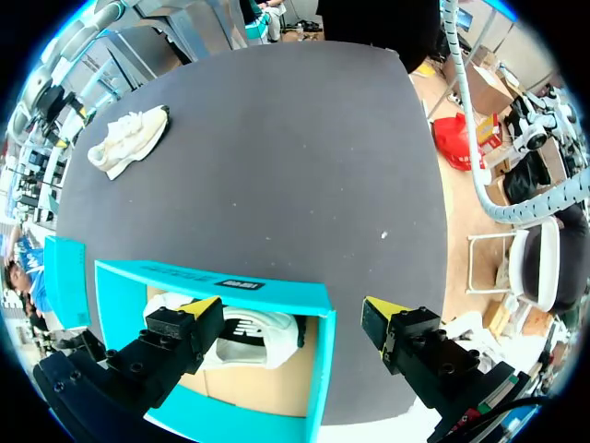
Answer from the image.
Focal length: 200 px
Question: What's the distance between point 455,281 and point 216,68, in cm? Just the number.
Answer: 163.8

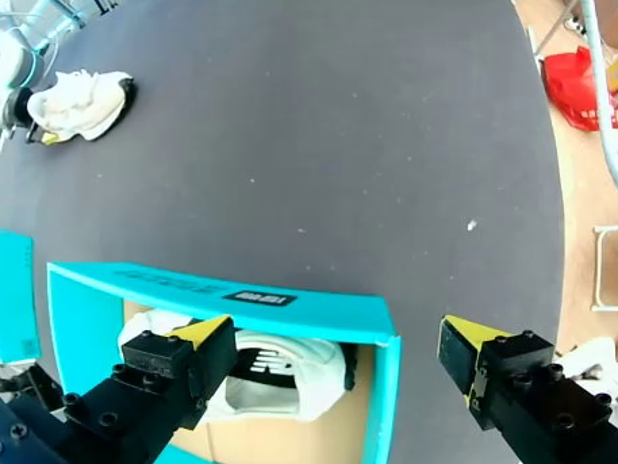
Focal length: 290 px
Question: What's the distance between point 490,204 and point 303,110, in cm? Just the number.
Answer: 24.7

